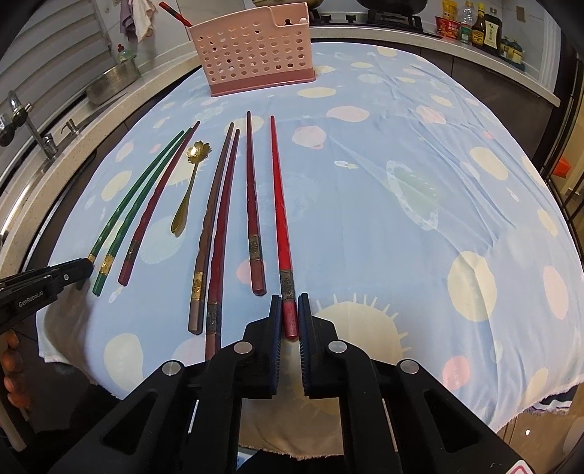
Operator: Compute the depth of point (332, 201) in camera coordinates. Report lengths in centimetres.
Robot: 16.3 centimetres
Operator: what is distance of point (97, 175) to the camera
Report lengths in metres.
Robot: 0.277 metres
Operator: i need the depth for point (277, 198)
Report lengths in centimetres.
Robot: 17.2 centimetres
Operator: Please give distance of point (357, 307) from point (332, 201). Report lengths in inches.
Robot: 3.1 inches
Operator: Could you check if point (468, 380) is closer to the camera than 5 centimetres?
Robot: no
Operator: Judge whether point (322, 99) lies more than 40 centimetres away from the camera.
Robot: no
